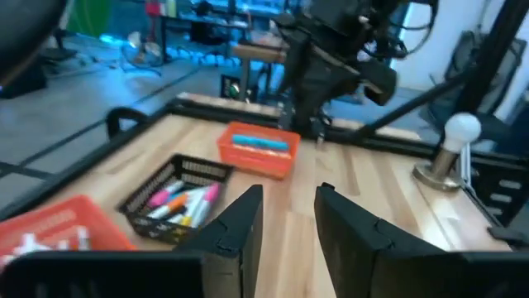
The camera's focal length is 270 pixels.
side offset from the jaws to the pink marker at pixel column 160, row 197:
left 6.6 in
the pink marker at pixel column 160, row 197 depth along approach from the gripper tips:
9.9 in
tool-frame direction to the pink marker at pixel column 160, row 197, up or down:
down
